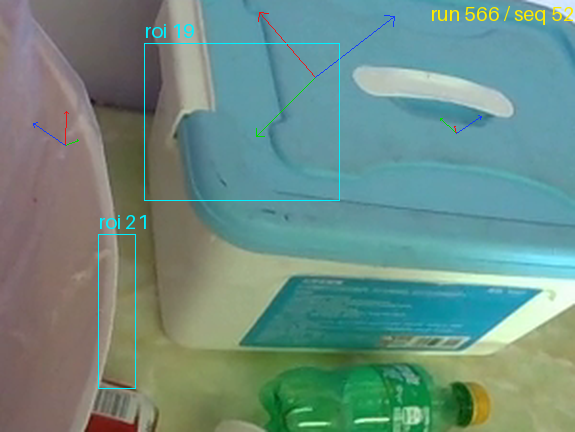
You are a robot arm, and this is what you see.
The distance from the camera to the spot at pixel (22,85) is 198 mm.
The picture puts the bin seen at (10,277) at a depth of 179 mm.
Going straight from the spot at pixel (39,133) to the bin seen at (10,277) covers 39 mm.
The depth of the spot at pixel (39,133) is 194 mm.
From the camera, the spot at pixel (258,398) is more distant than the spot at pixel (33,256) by 324 mm.
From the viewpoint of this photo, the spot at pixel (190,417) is 478 mm away.
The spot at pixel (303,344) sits 517 mm from the camera.
